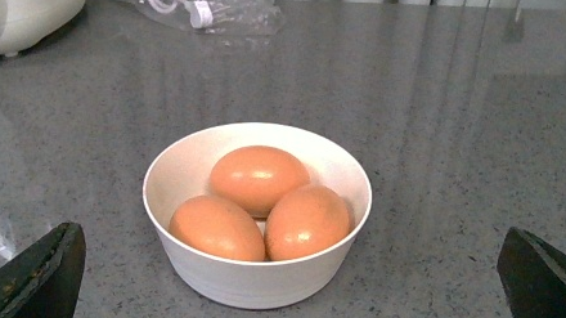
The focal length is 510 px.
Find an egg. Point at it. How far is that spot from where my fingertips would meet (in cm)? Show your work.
Where the fingertips would meet: pixel (283, 242), depth ≈ 10.0 cm
Egg: pixel (309, 220), depth ≈ 24.6 cm
Ahead = object depth − fingertip depth = 24.6 − 10.0 = 14.6 cm
Right of the fingertips ≈ 2.4 cm
Down from the fingertips ≈ 2.2 cm
Total distance = √(ahead² + right² + down²) = √(14.6² + 2.4² + 2.2²) = 15.0 cm
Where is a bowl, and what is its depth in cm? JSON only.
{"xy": [178, 175], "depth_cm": 29.4}
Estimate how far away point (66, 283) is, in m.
0.091
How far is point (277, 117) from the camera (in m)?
0.427
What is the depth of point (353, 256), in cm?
29.0
